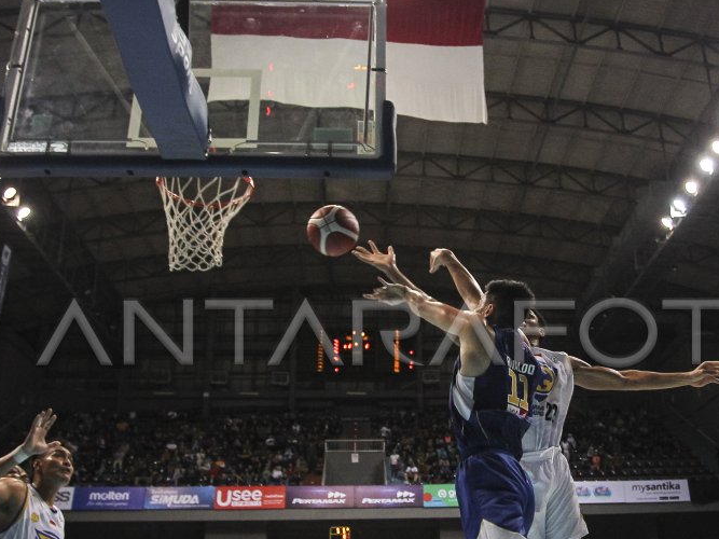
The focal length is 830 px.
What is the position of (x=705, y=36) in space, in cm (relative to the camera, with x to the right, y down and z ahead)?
(783, -527, 1859)

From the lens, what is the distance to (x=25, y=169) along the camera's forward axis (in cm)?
705

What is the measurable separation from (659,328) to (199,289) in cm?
1919

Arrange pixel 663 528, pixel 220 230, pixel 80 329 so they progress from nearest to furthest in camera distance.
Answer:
pixel 220 230 → pixel 663 528 → pixel 80 329

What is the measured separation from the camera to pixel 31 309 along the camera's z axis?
113 ft

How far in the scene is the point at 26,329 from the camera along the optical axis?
3534cm

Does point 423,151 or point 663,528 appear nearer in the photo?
point 423,151

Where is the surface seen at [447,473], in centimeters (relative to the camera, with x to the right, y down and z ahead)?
(316, 730, 2894)

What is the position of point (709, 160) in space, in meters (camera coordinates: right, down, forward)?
(8.58, -2.68, 19.91)

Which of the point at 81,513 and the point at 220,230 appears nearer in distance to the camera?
the point at 220,230

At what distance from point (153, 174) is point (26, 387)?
31.3m

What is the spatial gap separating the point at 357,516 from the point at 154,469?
27.8ft

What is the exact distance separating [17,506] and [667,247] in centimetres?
2270

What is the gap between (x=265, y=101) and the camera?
7.52 metres

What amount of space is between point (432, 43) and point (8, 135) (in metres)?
7.12

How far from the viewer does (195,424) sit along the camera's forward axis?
34300mm

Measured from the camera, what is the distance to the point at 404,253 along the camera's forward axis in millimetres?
33041

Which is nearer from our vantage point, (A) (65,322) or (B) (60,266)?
(B) (60,266)

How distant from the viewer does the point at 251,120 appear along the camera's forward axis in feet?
24.5

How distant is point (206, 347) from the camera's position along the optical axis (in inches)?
1461

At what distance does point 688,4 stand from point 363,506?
1769 cm

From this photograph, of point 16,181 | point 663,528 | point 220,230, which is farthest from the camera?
point 663,528

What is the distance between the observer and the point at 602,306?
2926 centimetres
